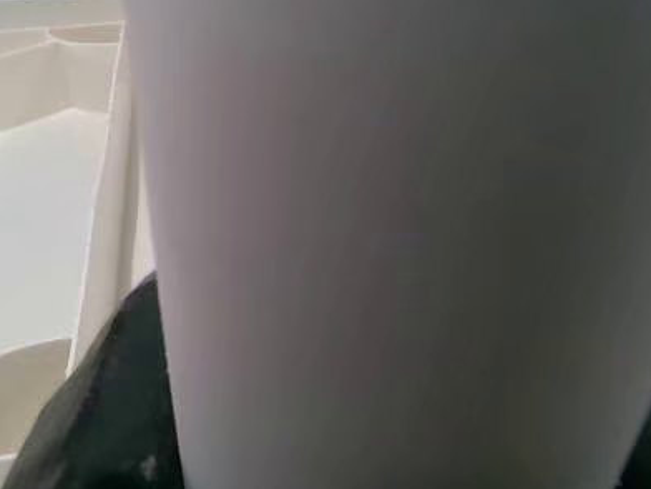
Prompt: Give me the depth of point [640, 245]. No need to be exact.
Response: 5cm

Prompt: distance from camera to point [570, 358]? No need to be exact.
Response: 6cm

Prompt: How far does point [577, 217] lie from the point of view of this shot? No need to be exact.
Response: 5cm

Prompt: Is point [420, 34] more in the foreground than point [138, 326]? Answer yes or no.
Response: yes

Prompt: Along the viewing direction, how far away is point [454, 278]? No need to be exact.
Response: 5cm

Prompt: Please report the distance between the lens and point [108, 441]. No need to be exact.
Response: 6cm

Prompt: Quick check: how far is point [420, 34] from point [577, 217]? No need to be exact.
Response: 2cm

